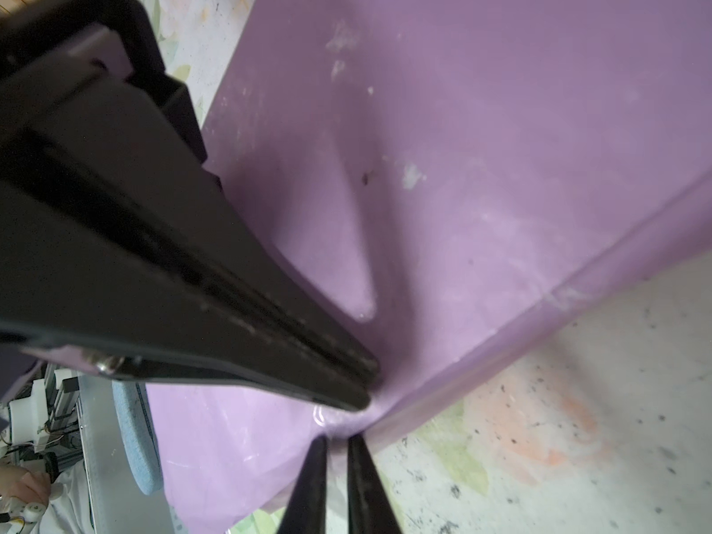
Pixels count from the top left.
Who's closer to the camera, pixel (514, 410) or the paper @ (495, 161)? the paper @ (495, 161)
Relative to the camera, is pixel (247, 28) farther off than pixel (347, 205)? yep
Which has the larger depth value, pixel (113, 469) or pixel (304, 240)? pixel (113, 469)
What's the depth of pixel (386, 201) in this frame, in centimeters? approximately 7.6 cm
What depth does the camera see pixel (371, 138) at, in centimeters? approximately 7.9 cm
